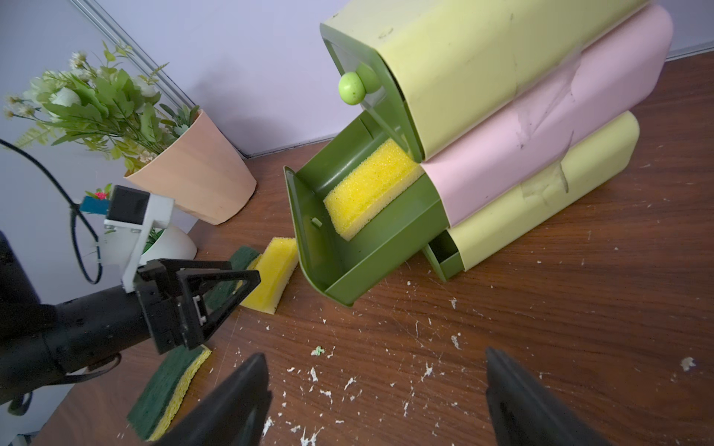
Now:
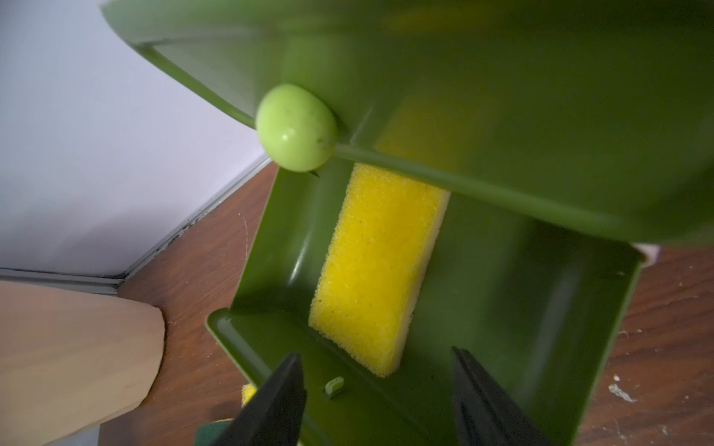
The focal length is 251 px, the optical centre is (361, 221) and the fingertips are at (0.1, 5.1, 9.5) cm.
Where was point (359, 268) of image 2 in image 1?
[359, 184]
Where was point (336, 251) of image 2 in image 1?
[355, 172]
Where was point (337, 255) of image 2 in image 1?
[354, 174]
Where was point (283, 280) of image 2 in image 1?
[324, 181]
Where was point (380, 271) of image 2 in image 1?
[366, 188]
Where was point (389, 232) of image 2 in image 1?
[382, 173]
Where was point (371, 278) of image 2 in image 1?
[361, 190]
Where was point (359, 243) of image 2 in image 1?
[366, 173]
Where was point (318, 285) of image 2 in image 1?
[337, 184]
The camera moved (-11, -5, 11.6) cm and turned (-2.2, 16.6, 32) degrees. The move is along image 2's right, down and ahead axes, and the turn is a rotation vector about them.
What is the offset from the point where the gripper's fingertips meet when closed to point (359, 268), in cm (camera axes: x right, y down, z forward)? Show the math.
Same point in image 1: (359, 184)
Lens distortion: small
Without the rotation = (359, 184) rotated by (2.2, -16.6, -32) degrees = (264, 200)
Disparity in x = 264 - 359 = -95 px
Pixels from centre = 264 - 361 = -97 px
Depth = (focal length · move right - pixels from centre · move ahead) / disparity = (251 · (-11) - (-97) · 11.6) / (-95) = (-2761 - (-1125.2)) / (-95) = -1635.8 / (-95) = 17.2 cm
Right of the camera ≈ -0.2 cm
Down from the camera ≈ 3.0 cm
From the fingertips = (right, down, depth) - fingertips = (-0.2, 3.0, 17.2) - (0.1, 5.1, 9.5) = (-0.3, -2.1, 7.7) cm
Is that point where the fingertips would close? no
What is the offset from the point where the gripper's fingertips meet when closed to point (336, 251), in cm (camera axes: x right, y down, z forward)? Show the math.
Same point in image 1: (355, 172)
Lens distortion: small
Without the rotation = (355, 172) rotated by (2.2, -16.6, -32) degrees = (253, 191)
Disparity in x = 253 - 336 = -83 px
Pixels from centre = 253 - 361 = -108 px
Depth = (focal length · move right - pixels from centre · move ahead) / disparity = (251 · (-11) - (-108) · 11.6) / (-83) = (-2761 - (-1252.8)) / (-83) = -1508.2 / (-83) = 18.2 cm
Right of the camera = (x - centre x) · depth / focal length = (336 - 361) · 18.2 / 251 = -1.8 cm
Down from the camera = (y - centre y) · depth / focal length = (251 - 221) · 18.2 / 251 = 2.2 cm
From the fingertips = (right, down, depth) - fingertips = (-1.8, 2.2, 18.2) - (0.1, 5.1, 9.5) = (-1.9, -2.9, 8.7) cm
Is that point where the fingertips would close? no
